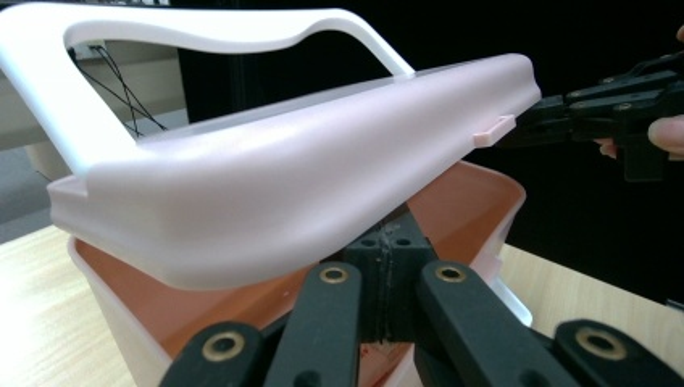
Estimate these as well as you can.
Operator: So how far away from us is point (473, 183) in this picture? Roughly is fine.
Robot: about 0.25 metres
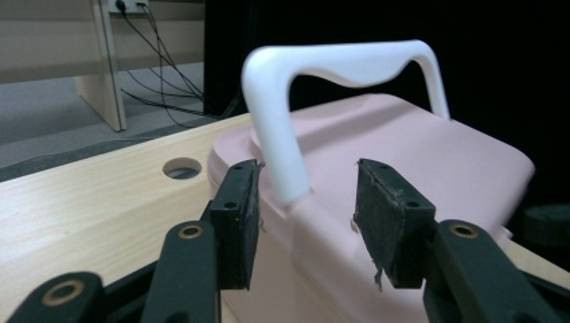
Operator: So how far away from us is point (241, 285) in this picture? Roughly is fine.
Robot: about 0.08 metres
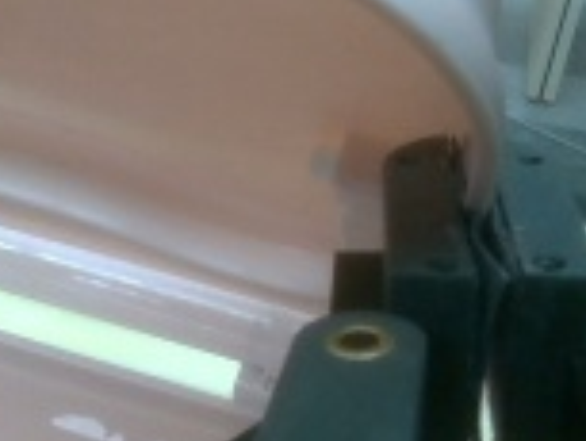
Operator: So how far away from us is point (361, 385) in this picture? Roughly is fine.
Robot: about 0.07 metres
